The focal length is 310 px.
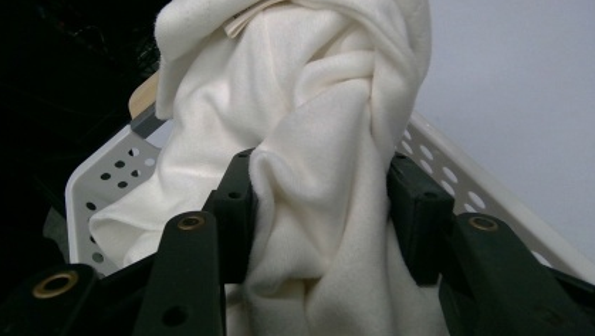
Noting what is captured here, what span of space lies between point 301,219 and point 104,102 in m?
1.349

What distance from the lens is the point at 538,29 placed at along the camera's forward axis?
21.9 cm

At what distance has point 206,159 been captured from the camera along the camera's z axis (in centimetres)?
10.7

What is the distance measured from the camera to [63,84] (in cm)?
107.2

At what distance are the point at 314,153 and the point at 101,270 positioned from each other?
0.616ft

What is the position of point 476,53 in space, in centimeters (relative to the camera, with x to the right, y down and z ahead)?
(13.5, -8.7, 23.1)

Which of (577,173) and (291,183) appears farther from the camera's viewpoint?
(577,173)

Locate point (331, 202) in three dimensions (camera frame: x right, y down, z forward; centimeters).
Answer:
(0.8, 0.8, 7.5)

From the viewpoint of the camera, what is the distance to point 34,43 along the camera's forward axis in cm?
104.7

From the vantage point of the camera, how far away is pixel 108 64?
1309 millimetres

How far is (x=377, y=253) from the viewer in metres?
0.074

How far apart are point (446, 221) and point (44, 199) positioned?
1.383 m

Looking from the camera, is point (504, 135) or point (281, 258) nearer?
point (281, 258)

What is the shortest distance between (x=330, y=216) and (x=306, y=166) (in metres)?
0.014

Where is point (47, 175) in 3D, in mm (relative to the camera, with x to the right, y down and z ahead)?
(-855, 24, 1045)

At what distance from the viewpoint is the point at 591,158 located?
0.177 m

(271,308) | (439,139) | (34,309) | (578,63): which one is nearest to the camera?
(34,309)

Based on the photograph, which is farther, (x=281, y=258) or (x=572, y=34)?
(x=572, y=34)

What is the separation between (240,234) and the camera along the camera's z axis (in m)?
0.074

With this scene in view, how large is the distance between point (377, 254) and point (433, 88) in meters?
0.198

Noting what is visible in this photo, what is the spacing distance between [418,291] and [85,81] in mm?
1393

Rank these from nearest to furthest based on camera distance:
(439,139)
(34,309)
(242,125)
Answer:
(34,309), (242,125), (439,139)

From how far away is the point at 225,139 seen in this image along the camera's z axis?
10.6 centimetres
